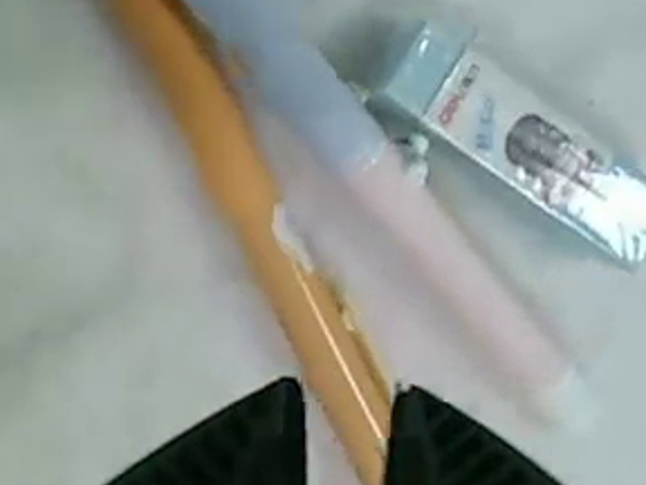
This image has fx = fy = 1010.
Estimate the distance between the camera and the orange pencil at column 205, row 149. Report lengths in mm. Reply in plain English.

178 mm, roughly.

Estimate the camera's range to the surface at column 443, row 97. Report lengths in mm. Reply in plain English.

I'd estimate 184 mm.

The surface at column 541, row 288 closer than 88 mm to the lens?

no

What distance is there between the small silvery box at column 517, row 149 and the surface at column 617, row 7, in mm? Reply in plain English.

Close to 37 mm.

